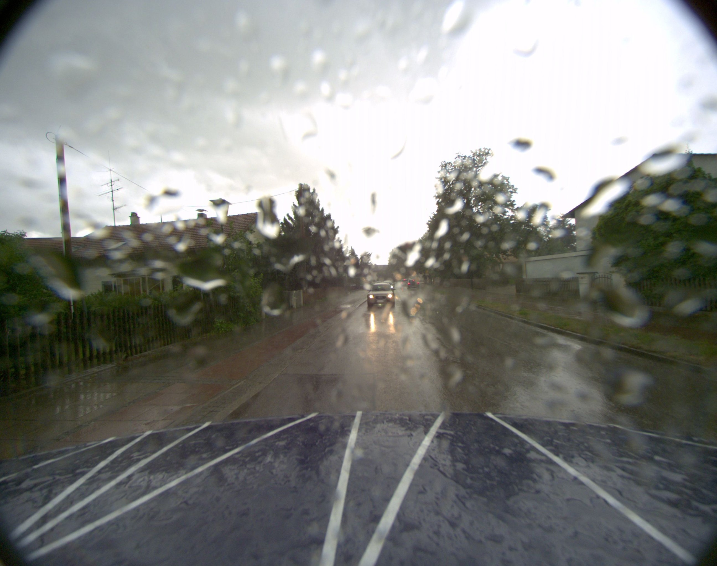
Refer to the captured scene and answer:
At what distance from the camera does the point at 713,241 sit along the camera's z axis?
6.71m

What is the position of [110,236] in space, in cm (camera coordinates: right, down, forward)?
(-1937, -380, 1957)

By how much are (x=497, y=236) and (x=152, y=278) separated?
1173 inches

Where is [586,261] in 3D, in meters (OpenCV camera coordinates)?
(17.37, -1.83, 19.30)

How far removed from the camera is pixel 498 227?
90.1 ft

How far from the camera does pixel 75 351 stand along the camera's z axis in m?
4.07

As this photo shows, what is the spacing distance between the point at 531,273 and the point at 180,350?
26711mm

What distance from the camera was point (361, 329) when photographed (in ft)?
29.0

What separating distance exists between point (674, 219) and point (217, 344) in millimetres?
14460

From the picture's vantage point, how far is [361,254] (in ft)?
217

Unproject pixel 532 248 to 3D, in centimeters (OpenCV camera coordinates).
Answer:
(1740, -378, 2536)

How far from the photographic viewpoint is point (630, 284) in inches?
351

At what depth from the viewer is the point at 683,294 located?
7475mm

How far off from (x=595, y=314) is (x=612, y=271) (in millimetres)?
1929

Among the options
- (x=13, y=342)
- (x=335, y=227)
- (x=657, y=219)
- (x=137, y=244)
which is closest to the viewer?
(x=13, y=342)

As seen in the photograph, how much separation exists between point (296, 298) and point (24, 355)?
11541 mm

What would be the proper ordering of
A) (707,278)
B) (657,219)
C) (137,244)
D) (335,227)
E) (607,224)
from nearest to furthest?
(707,278)
(657,219)
(607,224)
(137,244)
(335,227)

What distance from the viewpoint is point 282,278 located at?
1494cm

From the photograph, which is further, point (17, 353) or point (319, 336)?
point (319, 336)

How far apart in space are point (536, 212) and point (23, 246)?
3418 cm

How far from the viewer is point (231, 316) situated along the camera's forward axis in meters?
8.56

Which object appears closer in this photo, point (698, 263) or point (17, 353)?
point (17, 353)

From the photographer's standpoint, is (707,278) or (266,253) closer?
(707,278)
